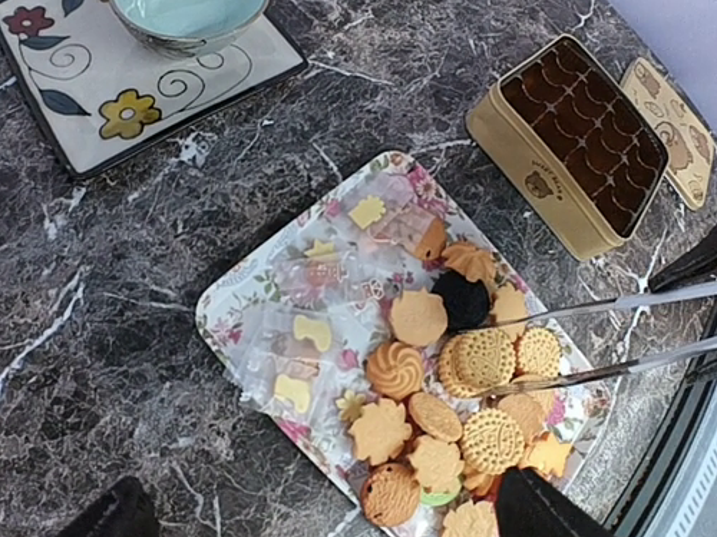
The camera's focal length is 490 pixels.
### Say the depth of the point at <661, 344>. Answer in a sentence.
The camera is separated from the point at <661, 344> by 44.7 centimeters.

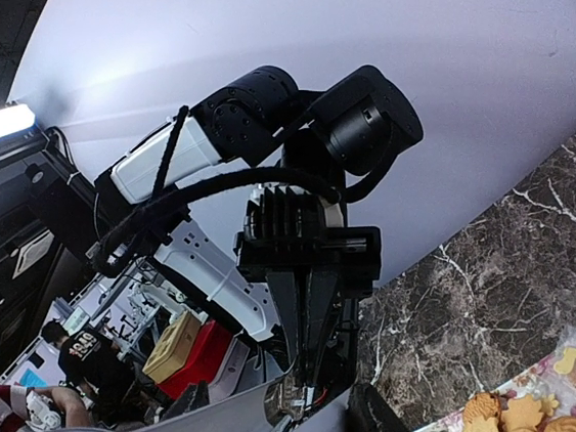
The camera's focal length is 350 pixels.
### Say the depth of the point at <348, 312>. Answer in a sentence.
The camera is separated from the point at <348, 312> by 65.7 centimeters.

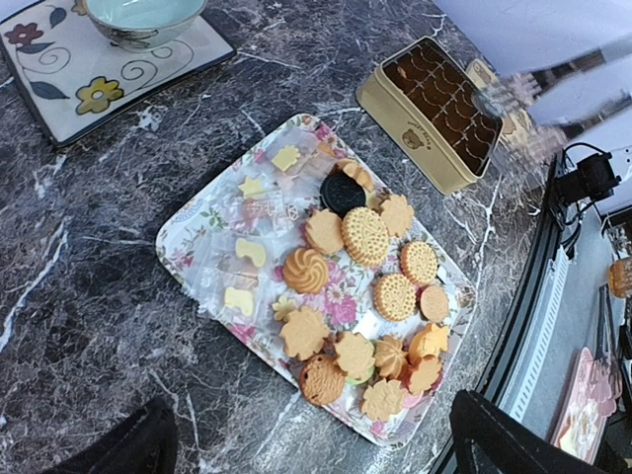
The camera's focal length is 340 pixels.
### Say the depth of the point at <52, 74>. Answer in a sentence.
The camera is separated from the point at <52, 74> by 23.3 centimeters.

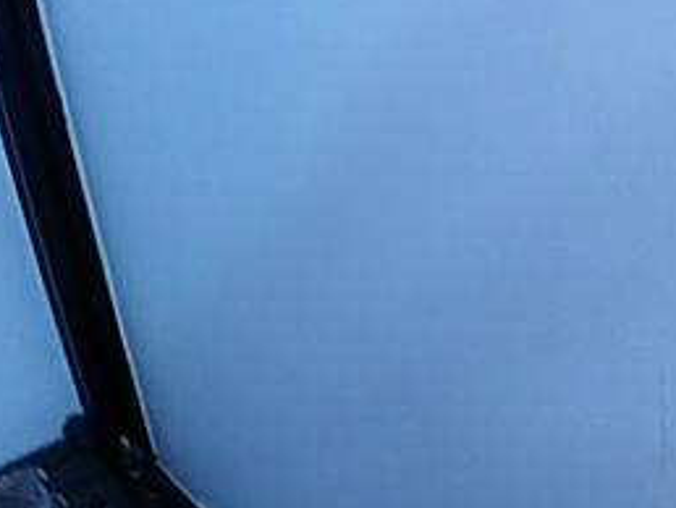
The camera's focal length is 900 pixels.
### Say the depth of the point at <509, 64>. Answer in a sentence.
The camera is separated from the point at <509, 64> by 19.8 centimeters.

